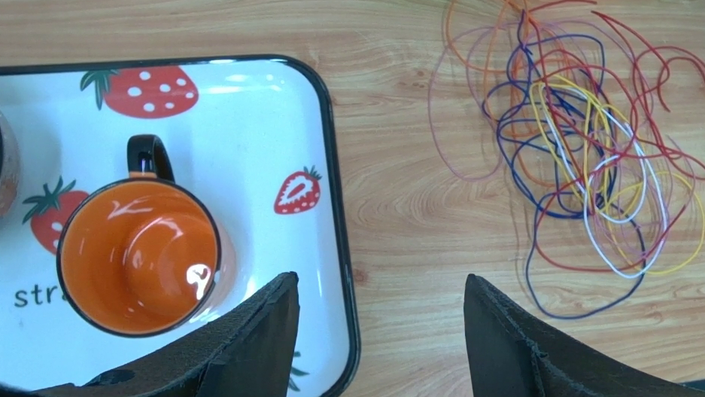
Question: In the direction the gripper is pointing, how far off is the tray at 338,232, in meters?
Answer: about 0.150 meters

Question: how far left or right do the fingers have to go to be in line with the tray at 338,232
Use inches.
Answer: 1.4 inches to the left

